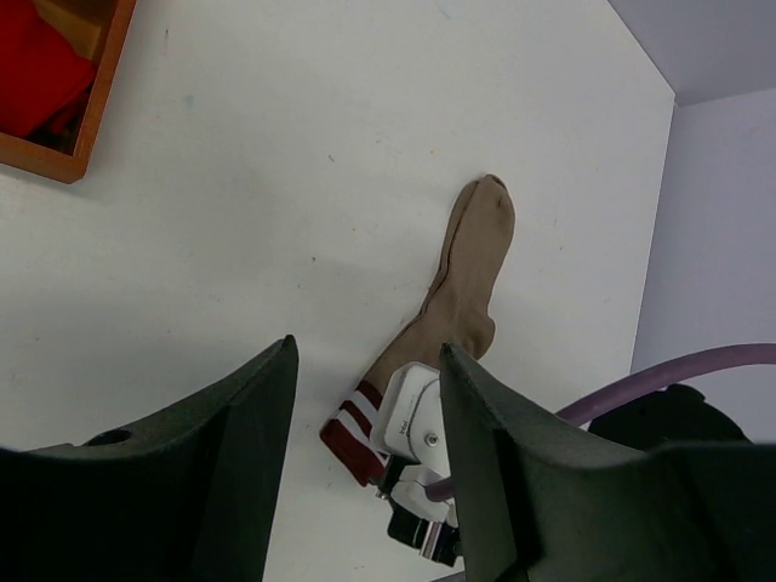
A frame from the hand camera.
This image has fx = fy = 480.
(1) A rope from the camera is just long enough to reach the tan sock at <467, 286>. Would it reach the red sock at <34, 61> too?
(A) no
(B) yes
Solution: B
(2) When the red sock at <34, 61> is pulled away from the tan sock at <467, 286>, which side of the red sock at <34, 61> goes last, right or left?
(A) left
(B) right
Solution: B
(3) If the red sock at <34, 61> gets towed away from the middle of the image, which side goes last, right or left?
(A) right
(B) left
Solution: A
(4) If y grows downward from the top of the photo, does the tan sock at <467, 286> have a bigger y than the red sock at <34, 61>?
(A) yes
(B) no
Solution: A
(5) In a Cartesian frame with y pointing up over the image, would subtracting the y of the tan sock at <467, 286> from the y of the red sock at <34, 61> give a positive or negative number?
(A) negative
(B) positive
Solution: B
